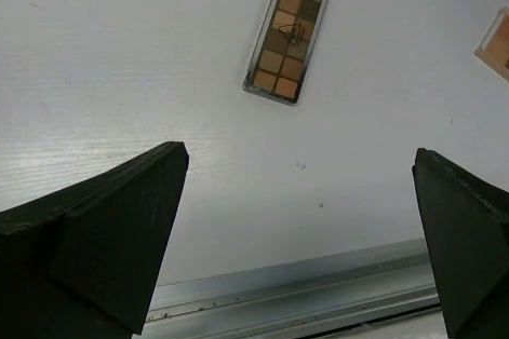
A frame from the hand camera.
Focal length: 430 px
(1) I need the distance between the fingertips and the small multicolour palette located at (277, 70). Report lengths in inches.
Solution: 9.8 inches.
